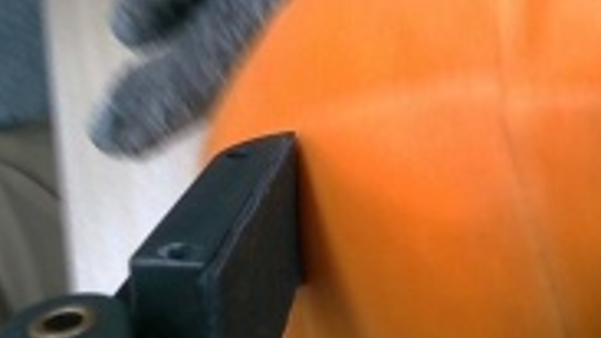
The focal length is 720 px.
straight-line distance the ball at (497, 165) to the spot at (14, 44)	128 cm
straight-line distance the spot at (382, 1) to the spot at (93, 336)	6 cm
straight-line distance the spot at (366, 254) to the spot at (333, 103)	2 cm
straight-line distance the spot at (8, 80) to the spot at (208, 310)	123 cm
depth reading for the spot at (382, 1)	10 cm
